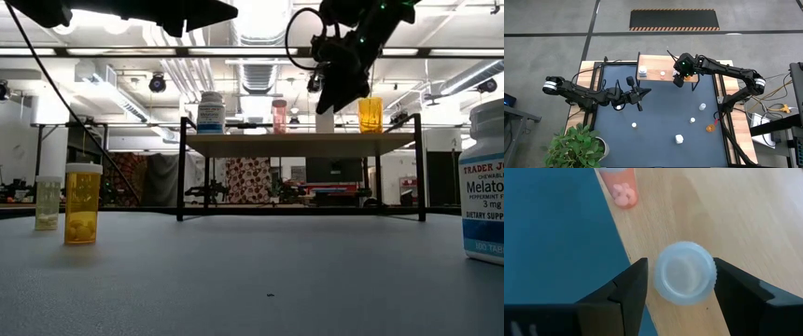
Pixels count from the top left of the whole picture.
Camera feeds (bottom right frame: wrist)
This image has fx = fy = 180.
fingertip-to-white-capped bottle at 684,272 distance - 1.7 cm
